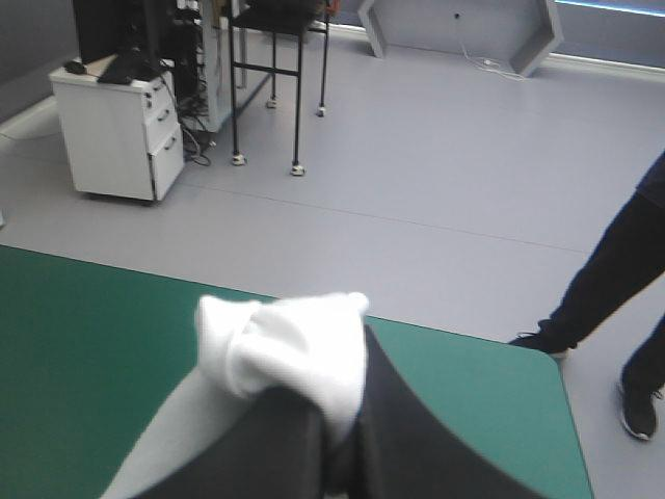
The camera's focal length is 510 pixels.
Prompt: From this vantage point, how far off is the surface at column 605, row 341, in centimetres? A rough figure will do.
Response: Looks like 204 centimetres.

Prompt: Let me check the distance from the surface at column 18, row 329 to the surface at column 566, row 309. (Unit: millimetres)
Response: Around 1639 millimetres, point to point.

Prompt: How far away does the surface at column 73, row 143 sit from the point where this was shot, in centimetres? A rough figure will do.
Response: It's about 237 centimetres away.

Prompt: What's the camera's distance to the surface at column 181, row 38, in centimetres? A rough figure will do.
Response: Looks like 283 centimetres.

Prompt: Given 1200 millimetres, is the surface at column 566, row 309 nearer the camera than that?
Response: no

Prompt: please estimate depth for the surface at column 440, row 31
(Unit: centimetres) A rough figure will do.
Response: Looks like 469 centimetres.

